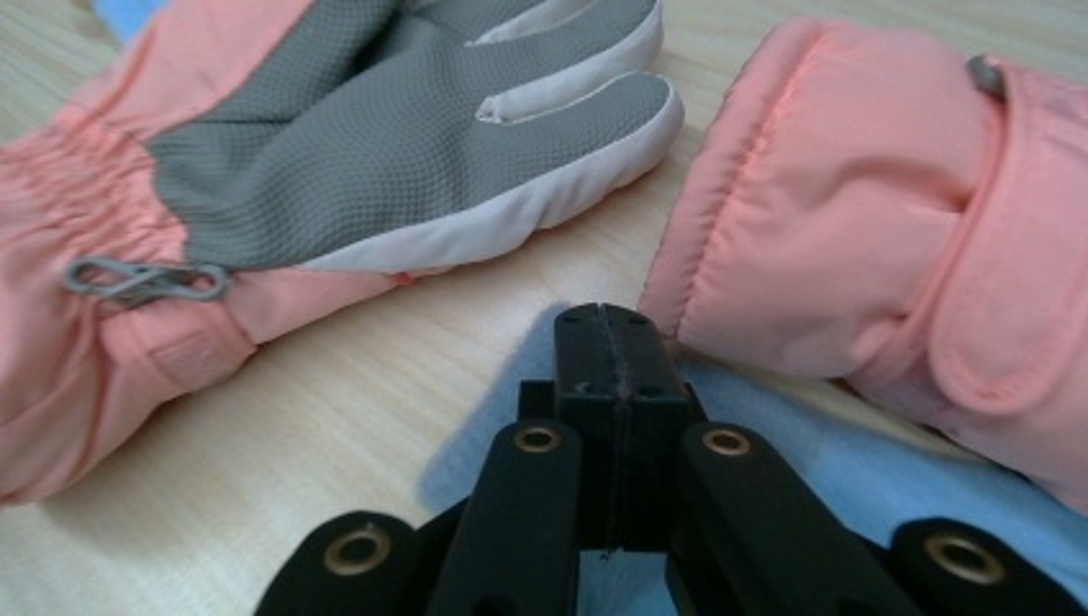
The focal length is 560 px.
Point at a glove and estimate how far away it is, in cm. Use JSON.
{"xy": [871, 263], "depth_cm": 9.6}
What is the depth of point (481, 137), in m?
0.136
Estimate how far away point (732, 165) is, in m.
0.100
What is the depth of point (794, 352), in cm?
10.8
